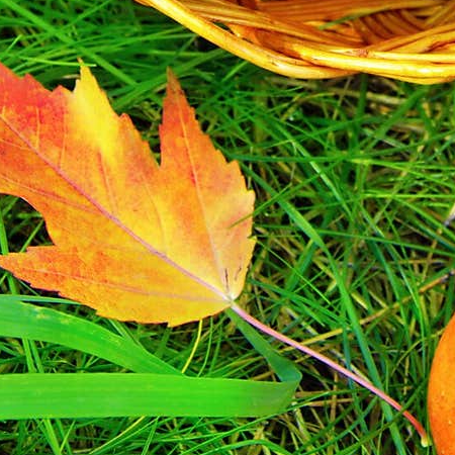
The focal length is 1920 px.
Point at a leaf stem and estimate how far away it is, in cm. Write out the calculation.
Position in the image: (332, 367)
Opposite edges: (233, 304), (429, 441)
Span in the image = sqrt((429 - 233)^2 + (441 - 304)^2) = 239 px
Real span: about 5.4 cm
Distance = focal length * real span / span in the image = 1920 * 5.4 / 239 = 43.4 cm
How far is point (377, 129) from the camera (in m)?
0.494
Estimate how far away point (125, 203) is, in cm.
42.7
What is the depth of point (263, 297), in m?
0.474
